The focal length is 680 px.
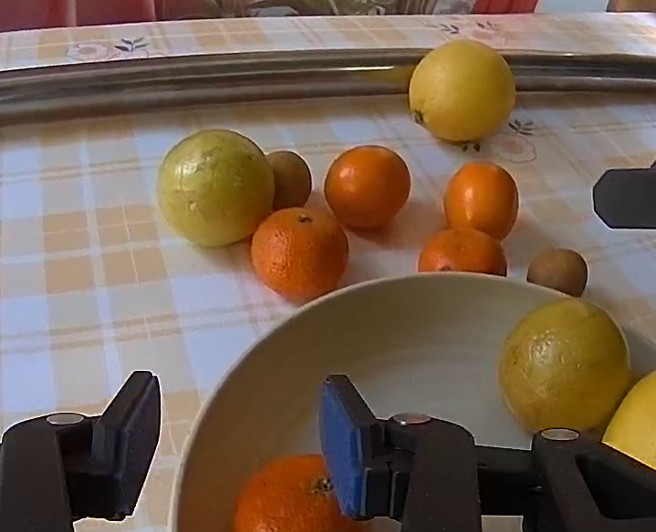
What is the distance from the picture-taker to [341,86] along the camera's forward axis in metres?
0.378

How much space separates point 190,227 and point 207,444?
105 millimetres

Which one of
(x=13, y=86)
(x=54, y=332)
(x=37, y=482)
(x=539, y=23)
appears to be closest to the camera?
(x=37, y=482)

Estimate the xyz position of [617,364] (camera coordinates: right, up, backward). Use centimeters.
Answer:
(9.6, -3.3, -21.0)

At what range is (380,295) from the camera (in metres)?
0.239

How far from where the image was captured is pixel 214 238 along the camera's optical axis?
0.883 feet

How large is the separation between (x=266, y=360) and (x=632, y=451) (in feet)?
0.389

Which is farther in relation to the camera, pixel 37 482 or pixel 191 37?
pixel 191 37

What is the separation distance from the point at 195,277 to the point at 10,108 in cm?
14.7

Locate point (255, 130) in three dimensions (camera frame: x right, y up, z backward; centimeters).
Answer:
(-3.7, 7.1, -35.2)

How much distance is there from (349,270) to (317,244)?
0.121 ft

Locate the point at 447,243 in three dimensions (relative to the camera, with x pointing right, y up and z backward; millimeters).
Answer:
(47, 8, -265)

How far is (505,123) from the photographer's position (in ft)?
1.319

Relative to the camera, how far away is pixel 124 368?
0.755ft

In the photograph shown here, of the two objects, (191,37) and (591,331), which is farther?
(191,37)

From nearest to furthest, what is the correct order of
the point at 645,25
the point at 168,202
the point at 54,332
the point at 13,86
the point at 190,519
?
the point at 190,519
the point at 54,332
the point at 168,202
the point at 13,86
the point at 645,25

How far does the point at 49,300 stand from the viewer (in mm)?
246

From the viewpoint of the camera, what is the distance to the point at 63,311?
9.59 inches

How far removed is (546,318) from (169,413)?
0.426 ft

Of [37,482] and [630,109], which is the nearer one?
[37,482]

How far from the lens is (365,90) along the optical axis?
1.267 ft

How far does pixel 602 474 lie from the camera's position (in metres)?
0.088

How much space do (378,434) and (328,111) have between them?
0.951 ft
